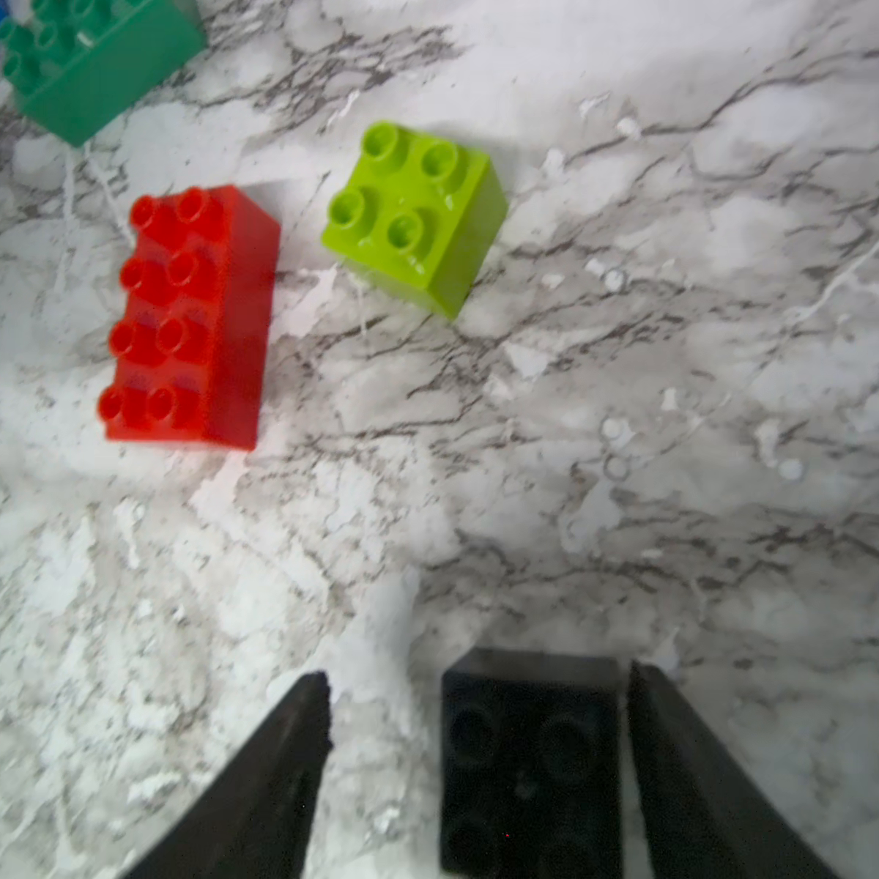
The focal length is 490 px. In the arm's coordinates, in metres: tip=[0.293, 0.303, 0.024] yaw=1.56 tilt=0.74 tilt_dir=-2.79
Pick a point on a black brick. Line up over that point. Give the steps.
Black brick: at (533, 754)
Going straight down, the gripper lands at: (478, 706)
Error right in the image ≈ 0.012 m
Error up in the image ≈ -0.004 m
Image right, in the arm's axes = (cos(yaw), sin(yaw)) = (cos(1.56), sin(1.56)) = (0.011, 1.000)
Image up, in the arm's axes = (-sin(yaw), cos(yaw)) = (-1.000, 0.011)
Move = error right × image right + error up × image up = 0.012 × (0.011, 1.000) + (-0.004) × (-1.000, 0.011) = (0.004, 0.012) m
New position = tip + move = (0.293, 0.303) + (0.004, 0.012) = (0.297, 0.315) m
Distance to move = √(0.004² + 0.012²) = 0.013 m
Lined up already (within 0.02 m)? 0.013 < 0.02, so yes
